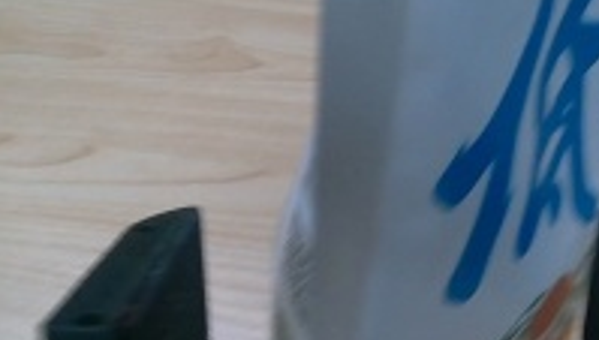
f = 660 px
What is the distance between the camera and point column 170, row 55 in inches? 11.1
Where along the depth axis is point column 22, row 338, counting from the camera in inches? 7.3
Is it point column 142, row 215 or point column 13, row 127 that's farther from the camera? point column 13, row 127
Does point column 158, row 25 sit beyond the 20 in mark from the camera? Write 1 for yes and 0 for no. 0
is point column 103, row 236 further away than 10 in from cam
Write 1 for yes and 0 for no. 0
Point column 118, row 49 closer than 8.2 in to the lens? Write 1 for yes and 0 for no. 0
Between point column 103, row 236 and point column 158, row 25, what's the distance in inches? 4.8
